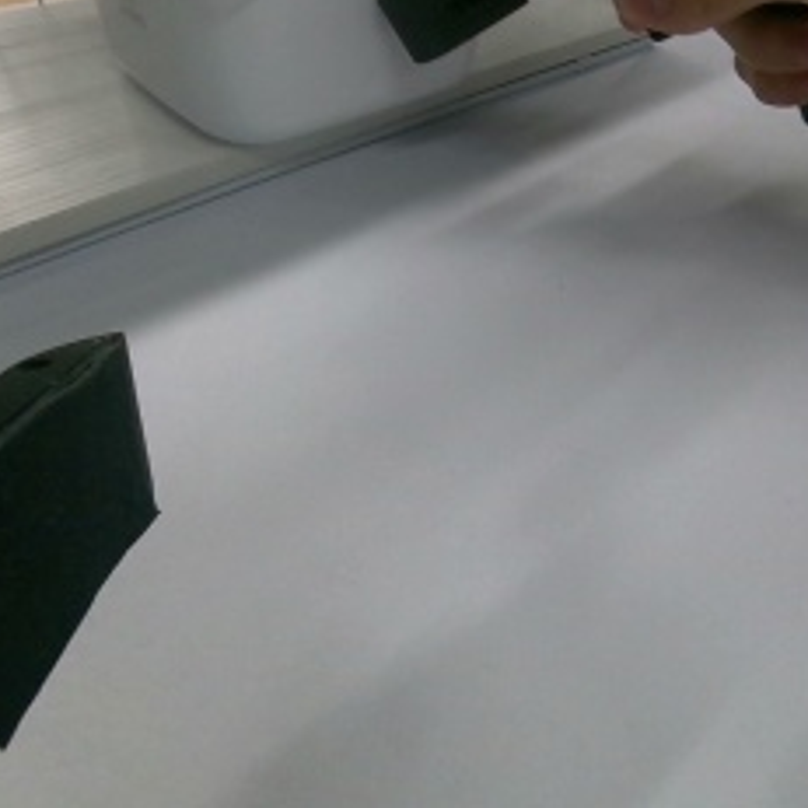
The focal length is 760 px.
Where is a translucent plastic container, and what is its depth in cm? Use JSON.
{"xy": [264, 47], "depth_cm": 23.1}
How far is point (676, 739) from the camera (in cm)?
14.4
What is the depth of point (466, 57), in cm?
29.2
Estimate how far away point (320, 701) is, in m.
0.145
